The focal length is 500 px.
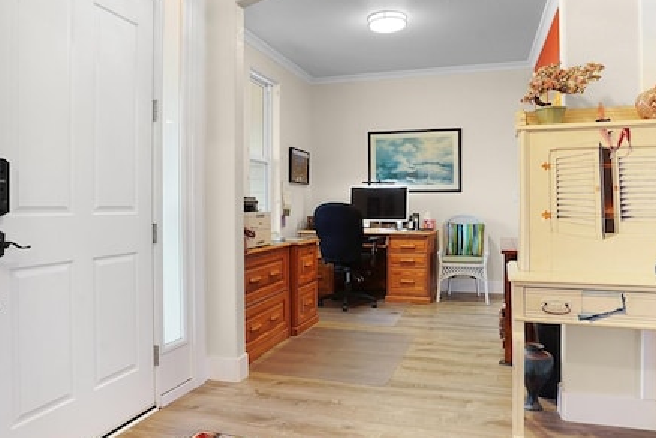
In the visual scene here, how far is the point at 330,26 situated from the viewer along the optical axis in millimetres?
4466

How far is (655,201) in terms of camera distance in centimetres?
199

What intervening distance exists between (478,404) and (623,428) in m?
0.65

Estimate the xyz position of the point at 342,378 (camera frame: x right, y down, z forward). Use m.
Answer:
(0.08, 0.95, 3.01)

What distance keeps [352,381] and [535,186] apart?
1.56 meters

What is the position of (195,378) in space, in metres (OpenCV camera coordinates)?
(-0.75, 0.89, 2.85)

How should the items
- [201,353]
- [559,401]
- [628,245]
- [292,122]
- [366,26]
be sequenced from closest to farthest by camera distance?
[628,245] < [559,401] < [201,353] < [366,26] < [292,122]

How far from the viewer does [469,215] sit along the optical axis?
5906mm

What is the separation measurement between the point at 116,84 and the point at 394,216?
3994mm

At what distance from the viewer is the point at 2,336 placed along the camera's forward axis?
5.77 ft

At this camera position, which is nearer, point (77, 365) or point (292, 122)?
point (77, 365)

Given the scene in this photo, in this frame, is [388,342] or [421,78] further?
[421,78]

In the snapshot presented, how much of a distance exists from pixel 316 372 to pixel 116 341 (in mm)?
1281

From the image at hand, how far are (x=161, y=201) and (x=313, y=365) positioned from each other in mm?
1449

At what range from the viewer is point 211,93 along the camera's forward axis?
9.62 feet

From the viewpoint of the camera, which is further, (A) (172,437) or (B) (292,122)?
(B) (292,122)

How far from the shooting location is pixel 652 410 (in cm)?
228

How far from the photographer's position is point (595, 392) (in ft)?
7.70

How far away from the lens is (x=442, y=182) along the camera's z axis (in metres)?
6.00

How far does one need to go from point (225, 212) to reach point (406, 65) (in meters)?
3.64

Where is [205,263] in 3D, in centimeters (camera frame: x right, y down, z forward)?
(-71, 26, 294)

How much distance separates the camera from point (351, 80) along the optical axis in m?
6.26

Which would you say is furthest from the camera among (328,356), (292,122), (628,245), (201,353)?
(292,122)
